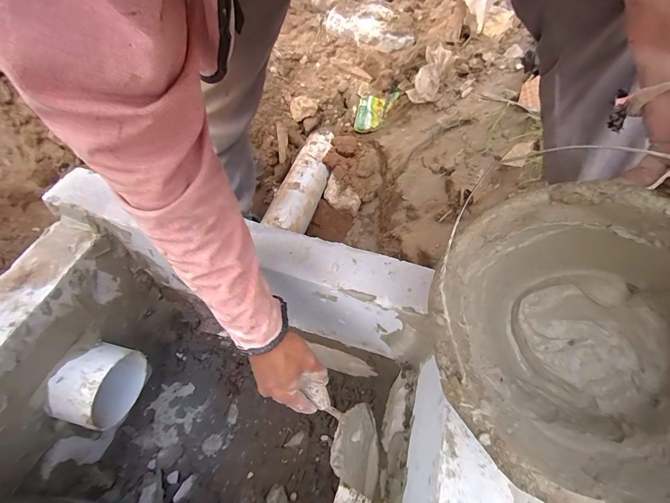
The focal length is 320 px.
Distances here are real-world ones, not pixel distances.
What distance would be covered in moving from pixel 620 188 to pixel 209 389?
827 mm

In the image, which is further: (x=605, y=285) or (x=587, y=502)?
(x=605, y=285)

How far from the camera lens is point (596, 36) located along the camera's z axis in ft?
1.012

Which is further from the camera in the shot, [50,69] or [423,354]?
[423,354]

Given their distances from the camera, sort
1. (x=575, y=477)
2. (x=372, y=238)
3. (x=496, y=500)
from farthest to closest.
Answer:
(x=372, y=238)
(x=496, y=500)
(x=575, y=477)

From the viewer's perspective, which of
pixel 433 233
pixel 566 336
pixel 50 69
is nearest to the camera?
pixel 50 69

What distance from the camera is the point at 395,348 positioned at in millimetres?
531

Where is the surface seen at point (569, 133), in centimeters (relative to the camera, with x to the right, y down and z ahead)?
(27.1, -13.6, 37.3)

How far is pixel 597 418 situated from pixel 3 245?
3.774ft

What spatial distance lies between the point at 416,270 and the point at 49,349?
523 mm

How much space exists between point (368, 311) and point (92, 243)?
41.4 centimetres

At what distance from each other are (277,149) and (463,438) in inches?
33.27

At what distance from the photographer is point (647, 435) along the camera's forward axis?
277 millimetres

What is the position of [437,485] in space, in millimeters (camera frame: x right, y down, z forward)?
(102, 232, 322)

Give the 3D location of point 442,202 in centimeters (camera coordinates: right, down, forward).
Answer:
(25.3, -11.4, 76.0)

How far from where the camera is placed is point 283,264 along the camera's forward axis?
17.25 inches

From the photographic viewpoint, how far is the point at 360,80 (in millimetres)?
1024

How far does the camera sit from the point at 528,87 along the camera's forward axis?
2.145ft

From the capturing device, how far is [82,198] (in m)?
0.485

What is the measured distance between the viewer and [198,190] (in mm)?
270

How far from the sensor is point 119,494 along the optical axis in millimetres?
625

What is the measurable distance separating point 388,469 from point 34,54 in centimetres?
61.9
